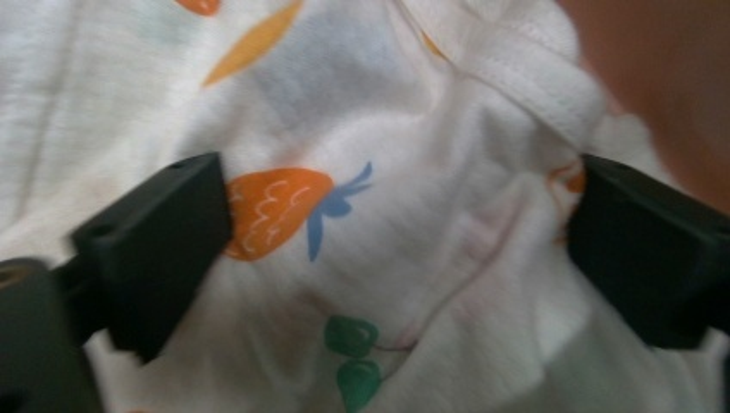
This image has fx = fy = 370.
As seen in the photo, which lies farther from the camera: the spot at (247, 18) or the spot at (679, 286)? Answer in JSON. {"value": "spot at (247, 18)"}
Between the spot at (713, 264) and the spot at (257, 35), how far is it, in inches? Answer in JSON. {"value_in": 3.9}
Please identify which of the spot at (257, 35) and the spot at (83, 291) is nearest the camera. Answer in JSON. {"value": "spot at (83, 291)"}
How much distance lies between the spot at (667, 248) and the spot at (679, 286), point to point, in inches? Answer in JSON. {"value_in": 0.3}
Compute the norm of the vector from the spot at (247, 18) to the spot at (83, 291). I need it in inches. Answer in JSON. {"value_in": 2.6}
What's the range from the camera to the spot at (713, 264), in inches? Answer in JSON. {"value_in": 2.4}
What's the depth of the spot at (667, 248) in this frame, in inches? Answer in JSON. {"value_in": 2.7}
